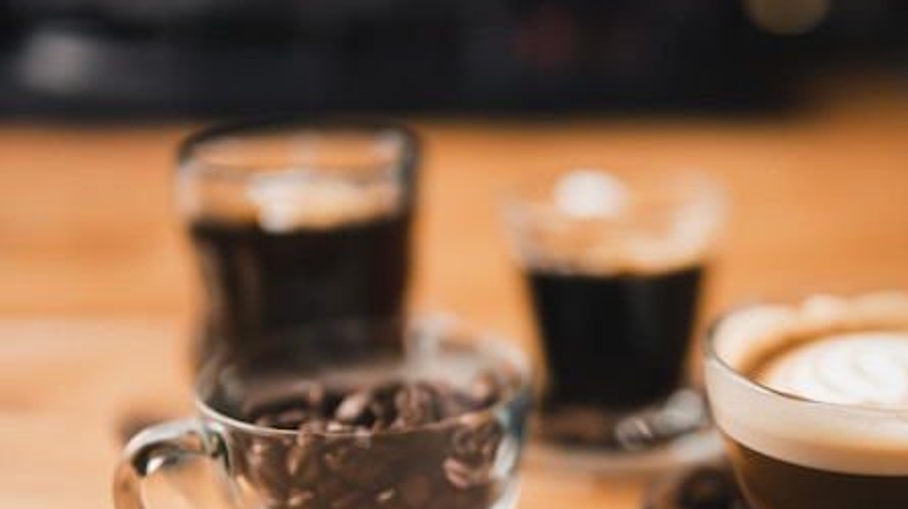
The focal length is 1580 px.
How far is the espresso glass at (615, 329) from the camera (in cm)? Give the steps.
Edge pixels: (610, 172), (610, 457)
Physical size ≈ 9.9 cm
Size in pixels = 457 - 172 = 285 px
Depth = focal length * physical size / size in pixels = 1580 * 9.9 / 285 = 54.9 cm
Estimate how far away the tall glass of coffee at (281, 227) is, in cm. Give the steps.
Edge pixels: (174, 198), (416, 198)
Physical size ≈ 8.1 cm
Size in pixels = 416 - 174 = 242 px
Depth = focal length * physical size / size in pixels = 1580 * 8.1 / 242 = 52.9 cm
